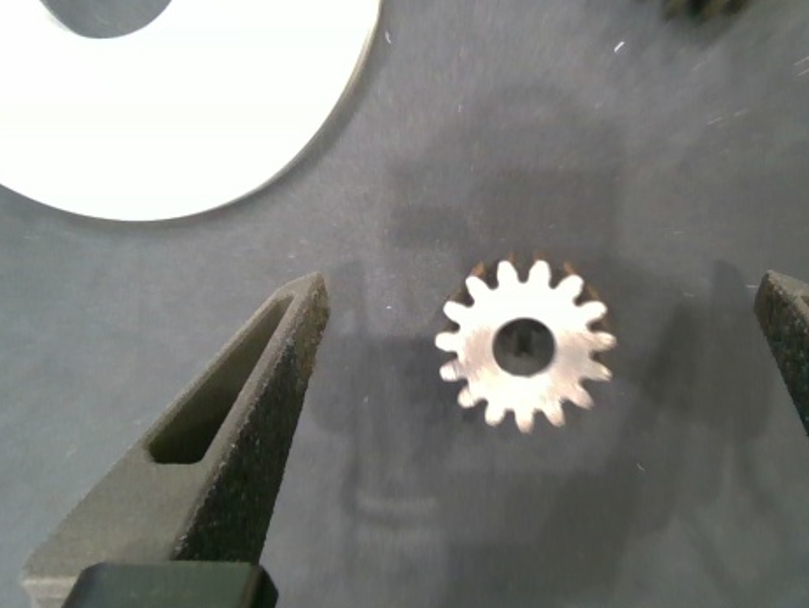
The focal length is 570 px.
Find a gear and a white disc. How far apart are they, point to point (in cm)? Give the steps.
Gear: pixel (526, 344), depth: about 14.6 cm
White disc: pixel (149, 121), depth: about 14.4 cm
Offset in the image plane: about 11.2 cm
Depth offset = 14.6 - 14.4 = 0.2 cm
Straight-line distance = sqrt(offset in the image plane^2 + depth offset^2) = sqrt(11.2^2 + 0.2^2) = 11.2 cm
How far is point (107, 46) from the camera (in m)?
0.141
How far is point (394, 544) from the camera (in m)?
0.177
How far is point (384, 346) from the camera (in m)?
0.162
